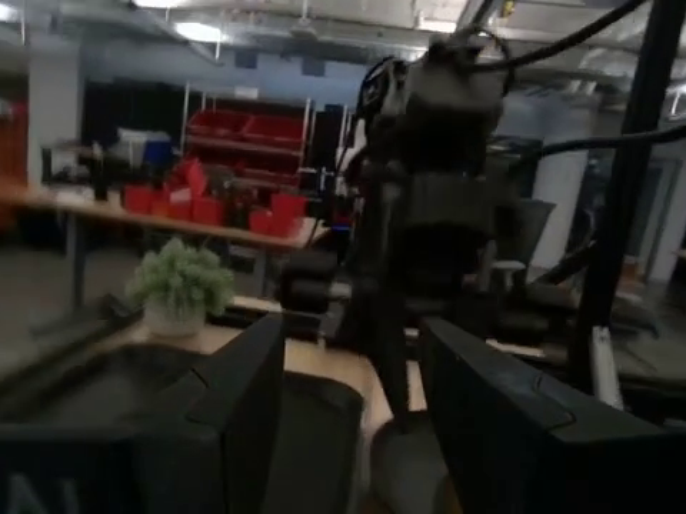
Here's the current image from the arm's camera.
**Need the camera-distance difference: the spot at pixel [579, 83] minus the spot at pixel [518, 324].**
That's about 4.67 meters.

**Need the camera-distance difference: the spot at pixel [279, 226] minus the spot at pixel [533, 426].**
That's about 2.41 meters.

**Need the camera-distance difference: the spot at pixel [256, 144] minus the spot at pixel [476, 197].**
That's about 4.12 meters.

**dist the spot at pixel [476, 197] to the spot at pixel [279, 226]?**
Straight line: 2.26 meters.

**i need the depth for the spot at pixel [297, 243]**
Around 2.46 meters.

**Any idea how far the spot at pixel [533, 426] is from the spot at pixel [518, 324]?**
Somewhere around 0.26 meters.

